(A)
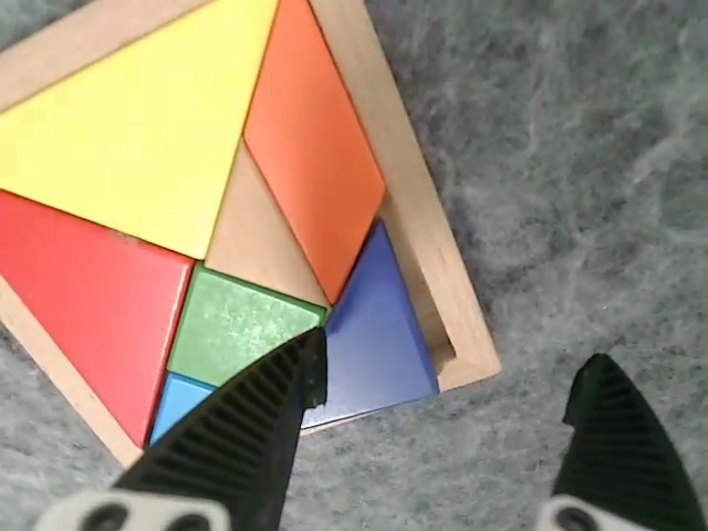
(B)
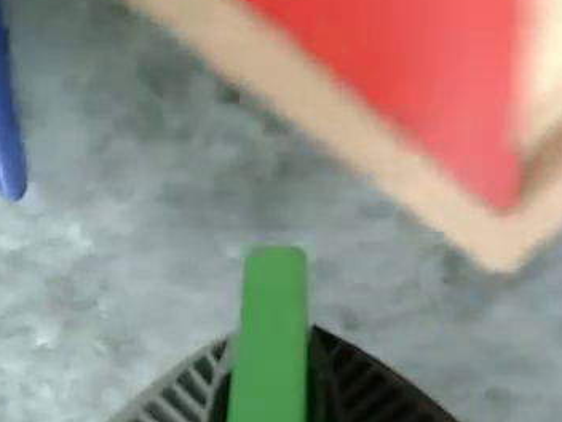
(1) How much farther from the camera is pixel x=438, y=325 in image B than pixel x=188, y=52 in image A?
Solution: 2.0 inches
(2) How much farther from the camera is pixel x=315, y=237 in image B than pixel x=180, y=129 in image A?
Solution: 1.3 inches
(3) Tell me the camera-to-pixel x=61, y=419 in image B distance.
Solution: 7.2 inches
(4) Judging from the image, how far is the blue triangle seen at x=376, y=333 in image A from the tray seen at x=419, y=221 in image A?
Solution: 1.3 inches
